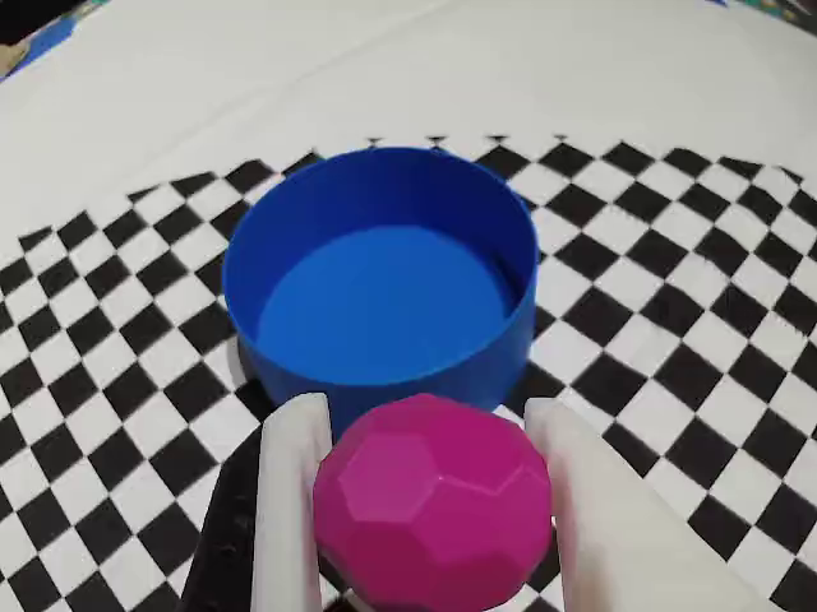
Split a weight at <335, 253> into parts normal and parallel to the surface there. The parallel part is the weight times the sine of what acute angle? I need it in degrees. About 2 deg
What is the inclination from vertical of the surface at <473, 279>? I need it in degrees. About 90 deg
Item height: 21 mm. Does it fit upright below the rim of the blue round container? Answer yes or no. Yes
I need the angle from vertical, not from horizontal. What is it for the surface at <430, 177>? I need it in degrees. About 2 deg
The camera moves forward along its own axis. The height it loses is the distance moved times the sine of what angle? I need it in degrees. About 52 deg
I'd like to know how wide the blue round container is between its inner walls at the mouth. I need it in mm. About 98 mm
